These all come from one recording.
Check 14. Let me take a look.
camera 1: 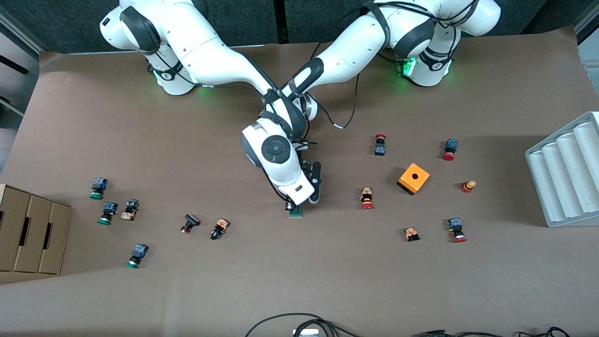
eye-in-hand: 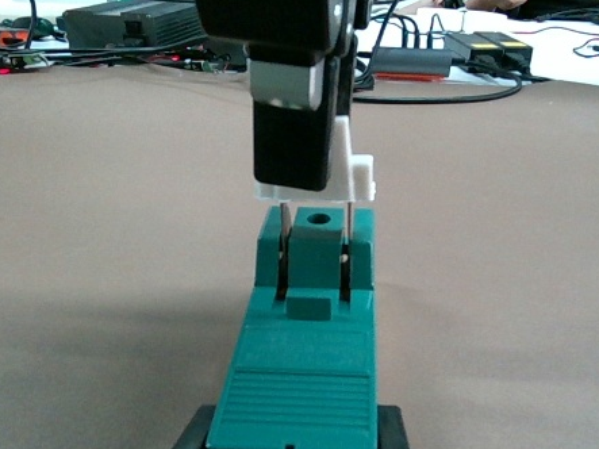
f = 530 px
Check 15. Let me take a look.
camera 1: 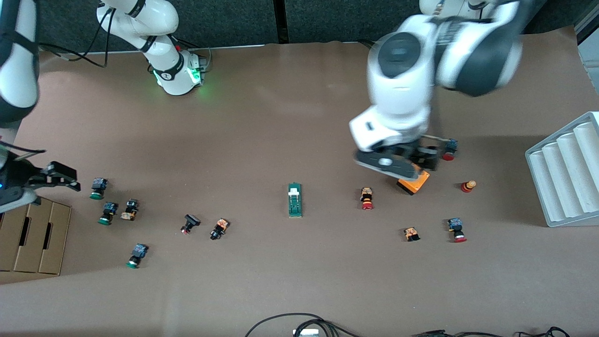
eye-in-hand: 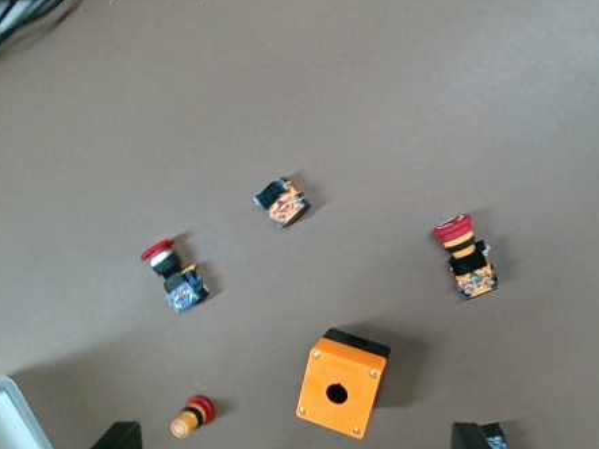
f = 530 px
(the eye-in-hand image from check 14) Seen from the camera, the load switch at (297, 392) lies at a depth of 14.0cm.
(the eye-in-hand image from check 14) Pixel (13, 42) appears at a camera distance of 72.9cm.
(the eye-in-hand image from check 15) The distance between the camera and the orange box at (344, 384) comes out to 49.4cm.
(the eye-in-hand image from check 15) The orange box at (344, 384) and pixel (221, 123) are 29.6cm apart.
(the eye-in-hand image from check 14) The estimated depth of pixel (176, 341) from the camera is 20.7cm.
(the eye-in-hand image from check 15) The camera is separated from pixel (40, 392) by 70.5cm.
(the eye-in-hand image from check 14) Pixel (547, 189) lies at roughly 32.8cm from the camera.
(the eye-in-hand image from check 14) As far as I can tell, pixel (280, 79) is 13.7cm from the camera.
